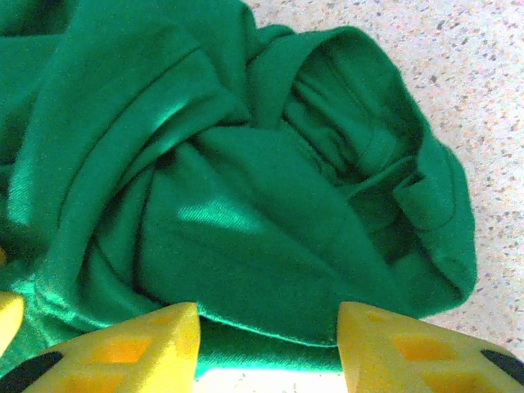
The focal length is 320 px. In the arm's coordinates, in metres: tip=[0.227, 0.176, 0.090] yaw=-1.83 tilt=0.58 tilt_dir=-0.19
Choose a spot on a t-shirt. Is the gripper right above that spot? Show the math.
T-shirt: at (246, 205)
Going straight down, the gripper lands at: (268, 315)
Error right in the image ≈ -0.007 m
Error up in the image ≈ 0.033 m
Image right, in the arm's axes = (cos(yaw), sin(yaw)) = (cos(-1.83), sin(-1.83)) = (-0.256, -0.967)
Image up, in the arm's axes = (-sin(yaw), cos(yaw)) = (0.967, -0.256)
Move = error right × image right + error up × image up = -0.007 × (-0.256, -0.967) + 0.033 × (0.967, -0.256) = (0.034, -0.002) m
Goal = tip + move = (0.227, 0.176) + (0.034, -0.002) = (0.261, 0.174) m
Distance to move = √(0.034² + (-0.002)²) = 0.034 m
Lined up (within 0.02 m)? 0.034 ≥ 0.02, so no
